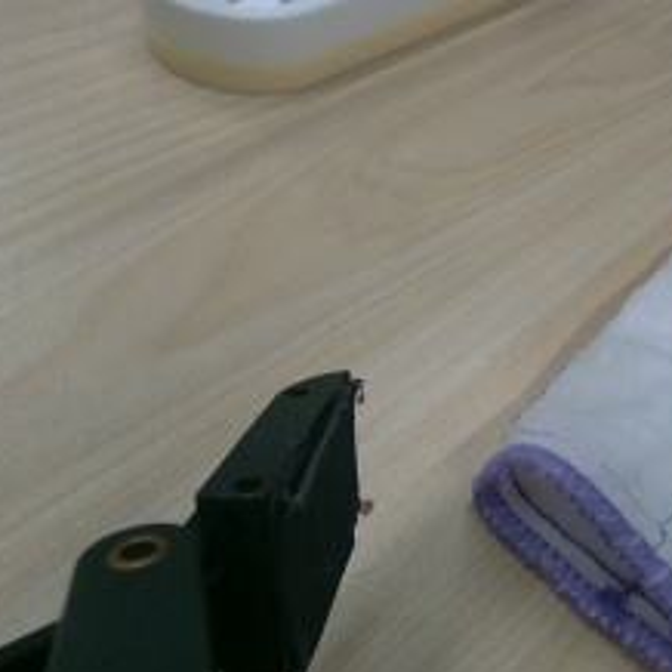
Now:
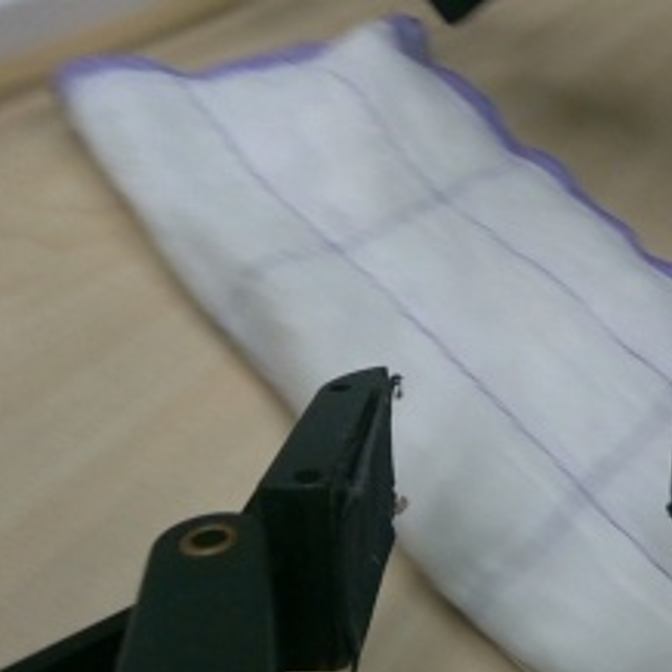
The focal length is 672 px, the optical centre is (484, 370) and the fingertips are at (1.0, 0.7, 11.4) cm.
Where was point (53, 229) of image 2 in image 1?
[404, 184]
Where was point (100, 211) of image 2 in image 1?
[447, 170]
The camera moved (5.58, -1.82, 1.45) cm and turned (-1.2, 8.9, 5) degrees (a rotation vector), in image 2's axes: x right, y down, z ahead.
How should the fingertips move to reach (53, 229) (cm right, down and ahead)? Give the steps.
In image 1: (404, 184)
Lens distortion: small
Corrected for the turn = (404, 184) rotated by (1.2, -8.9, -5) degrees = (277, 175)
Shift in x = 277 - 53 = 224 px
Pixels from centre = 277 - 484 = -207 px
Depth = (focal length · move right - pixels from centre · move ahead) / shift = (672 · 5.58 - (-207) · 1.45) / 224 = (3749.76 - (-300.15)) / 224 = 4049.91 / 224 = 18.1 cm
Right of the camera = (x - centre x) · depth / focal length = (53 - 484) · 18.1 / 672 = -11.6 cm
Down from the camera = (y - centre y) · depth / focal length = (229 - 370) · 18.1 / 672 = -3.8 cm
From the fingertips = (right, down, depth) - fingertips = (-11.6, -3.8, 18.1) - (1.0, 0.7, 11.4) = (-12.6, -4.5, 6.7) cm
Between the fingers? no
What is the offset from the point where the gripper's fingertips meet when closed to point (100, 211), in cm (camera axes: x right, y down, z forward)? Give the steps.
In image 1: (447, 170)
Lens distortion: small
Corrected for the turn = (447, 170) rotated by (1.2, -8.9, -5) degrees = (321, 159)
Shift in x = 321 - 100 = 221 px
Pixels from centre = 321 - 484 = -163 px
Depth = (focal length · move right - pixels from centre · move ahead) / shift = (672 · 5.58 - (-163) · 1.45) / 221 = (3749.76 - (-236.35)) / 221 = 3986.11 / 221 = 18.0 cm
Right of the camera = (x - centre x) · depth / focal length = (100 - 484) · 18.0 / 672 = -10.3 cm
Down from the camera = (y - centre y) · depth / focal length = (211 - 370) · 18.0 / 672 = -4.3 cm
From the fingertips = (right, down, depth) - fingertips = (-10.3, -4.3, 18.0) - (1.0, 0.7, 11.4) = (-11.3, -5.0, 6.6) cm
Between the fingers? no
